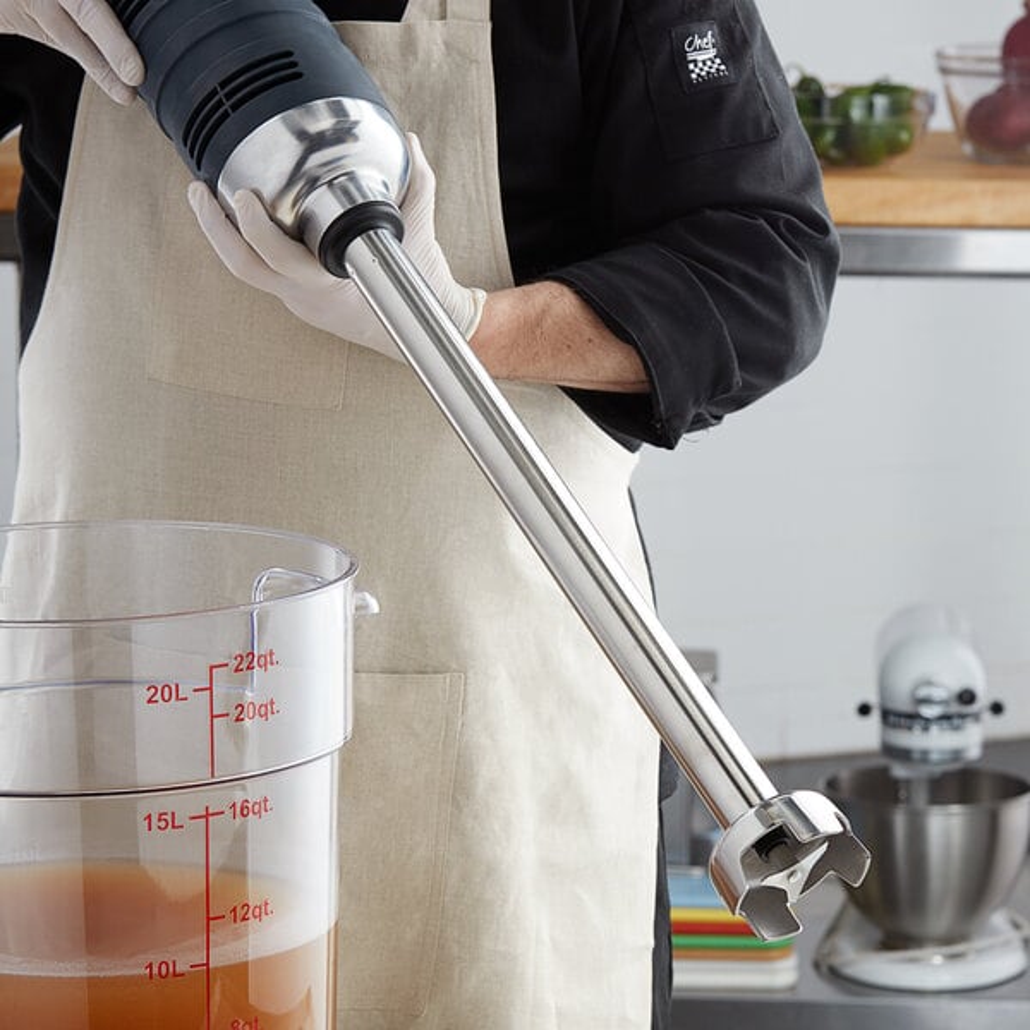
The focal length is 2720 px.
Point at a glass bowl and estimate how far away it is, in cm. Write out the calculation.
Position in the image: (864, 121)
Opposite edges: (804, 126), (933, 112)
Size in pixels = sqrt((933 - 804)**2 + (126 - 112)**2) = 130 px
Real size ~ 15.2 cm
Depth = focal length * real size / size in pixels = 2720 * 15.2 / 130 = 318.0 cm
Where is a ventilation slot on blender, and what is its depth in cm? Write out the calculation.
Position in the image: (236, 98)
Opposite edges: (182, 143), (292, 52)
Size in pixels = sqrt((292 - 182)**2 + (143 - 52)**2) = 143 px
Real size ~ 7.6 cm
Depth = focal length * real size / size in pixels = 2720 * 7.6 / 143 = 144.6 cm
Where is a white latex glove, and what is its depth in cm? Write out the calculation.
Position in the image: (315, 282)
Opposite edges: (205, 234), (483, 292)
Size in pixels = sqrt((483 - 205)**2 + (292 - 234)**2) = 284 px
Real size ~ 17.2 cm
Depth = focal length * real size / size in pixels = 2720 * 17.2 / 284 = 164.7 cm
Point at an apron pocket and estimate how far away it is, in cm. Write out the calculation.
Position in the image: (395, 835)
Opposite edges: (381, 1010), (409, 677)
Size in pixels = sqrt((409 - 381)**2 + (1010 - 677)**2) = 334 px
Real size ~ 23.0 cm
Depth = focal length * real size / size in pixels = 2720 * 23.0 / 334 = 187.3 cm
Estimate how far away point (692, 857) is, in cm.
339.1
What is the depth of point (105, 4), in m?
1.612
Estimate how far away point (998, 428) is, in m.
3.888
